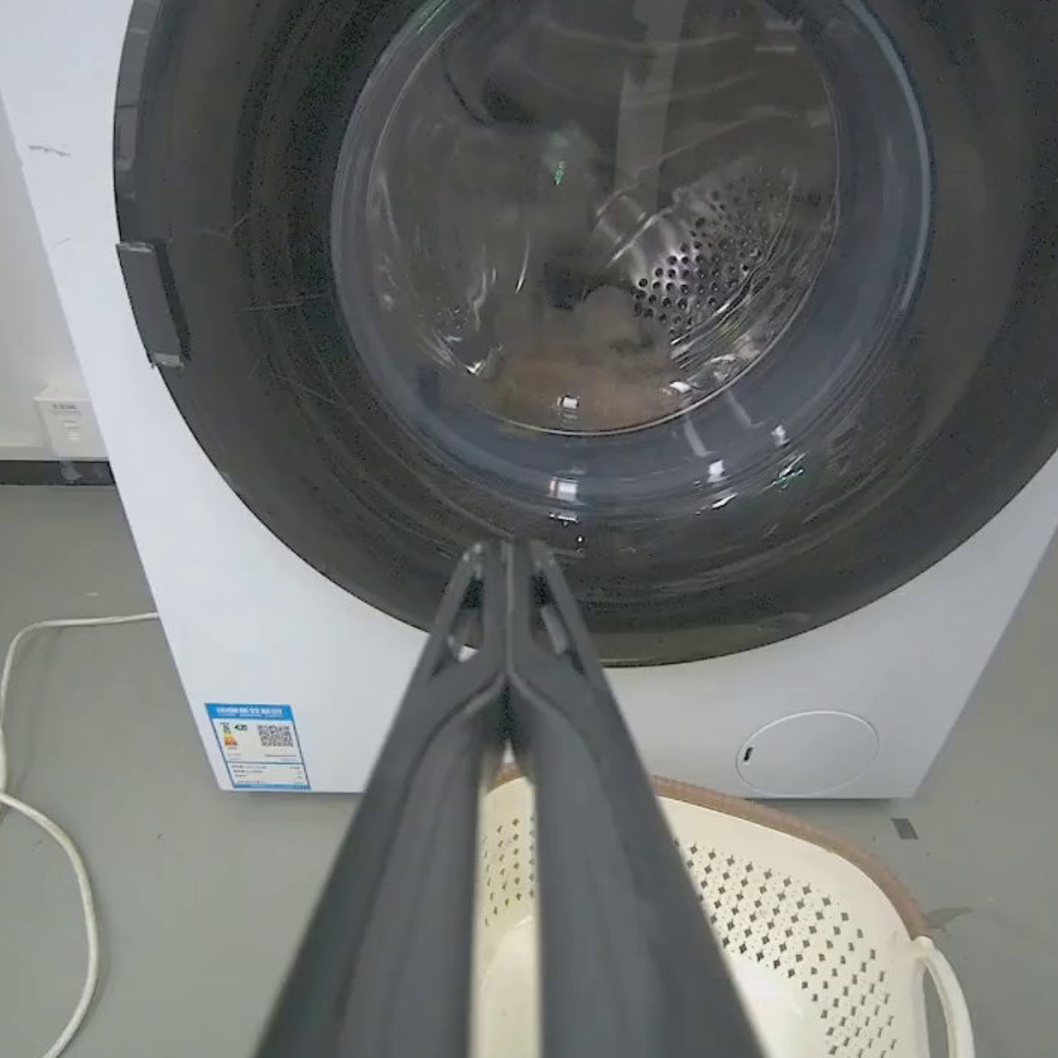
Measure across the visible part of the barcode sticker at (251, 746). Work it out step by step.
Physical size ≈ 6.9 cm
Endpoints: (217, 746), (300, 748)
Size in pixels = √((300 - 217)² + (748 - 746)²) = 83 px
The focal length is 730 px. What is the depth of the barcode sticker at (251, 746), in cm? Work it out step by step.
Distance = focal length · physical size / size in pixels = 730 · 6.9 / 83 = 60.7 cm
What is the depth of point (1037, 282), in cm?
34.0
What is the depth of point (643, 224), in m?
0.409
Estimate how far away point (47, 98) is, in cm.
34.0
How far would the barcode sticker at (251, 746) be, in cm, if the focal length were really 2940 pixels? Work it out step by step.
Distance = focal length · physical size / size in pixels = 2940 · 6.9 / 83 = 244.4 cm
